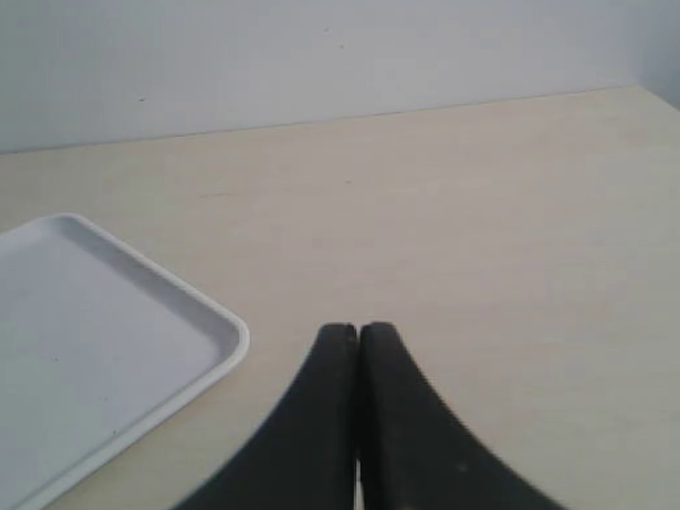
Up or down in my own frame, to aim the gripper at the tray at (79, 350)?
Down.

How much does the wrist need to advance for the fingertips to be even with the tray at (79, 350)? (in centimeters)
24.8 cm.

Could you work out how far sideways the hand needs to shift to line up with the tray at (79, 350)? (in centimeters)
16.8 cm left.

